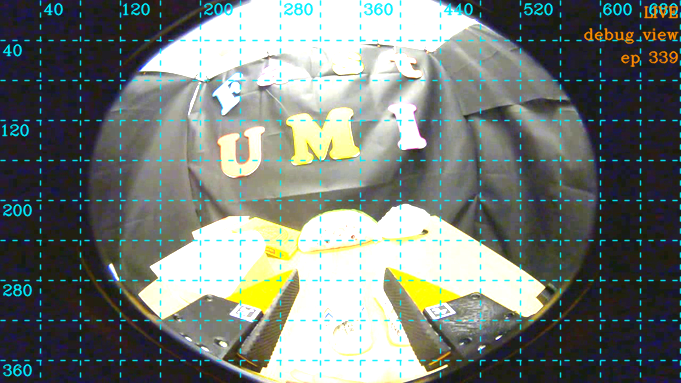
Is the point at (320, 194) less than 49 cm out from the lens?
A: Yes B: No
B: No

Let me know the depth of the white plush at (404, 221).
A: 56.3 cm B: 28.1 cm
A: 56.3 cm

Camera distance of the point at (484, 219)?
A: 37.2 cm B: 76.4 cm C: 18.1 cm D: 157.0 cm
B: 76.4 cm

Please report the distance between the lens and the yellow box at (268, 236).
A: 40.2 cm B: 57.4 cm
B: 57.4 cm

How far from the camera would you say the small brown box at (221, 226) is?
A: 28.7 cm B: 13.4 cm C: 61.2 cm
C: 61.2 cm

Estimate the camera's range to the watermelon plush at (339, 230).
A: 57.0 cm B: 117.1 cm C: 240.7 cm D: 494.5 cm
A: 57.0 cm

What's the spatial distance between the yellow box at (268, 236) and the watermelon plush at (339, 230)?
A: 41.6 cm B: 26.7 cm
B: 26.7 cm

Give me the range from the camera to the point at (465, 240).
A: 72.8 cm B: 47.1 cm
B: 47.1 cm

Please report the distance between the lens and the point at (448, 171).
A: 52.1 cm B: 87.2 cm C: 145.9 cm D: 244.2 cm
B: 87.2 cm

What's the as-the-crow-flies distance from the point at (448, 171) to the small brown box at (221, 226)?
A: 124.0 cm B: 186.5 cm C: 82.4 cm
A: 124.0 cm

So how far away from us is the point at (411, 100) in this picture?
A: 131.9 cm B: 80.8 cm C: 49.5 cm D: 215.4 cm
B: 80.8 cm

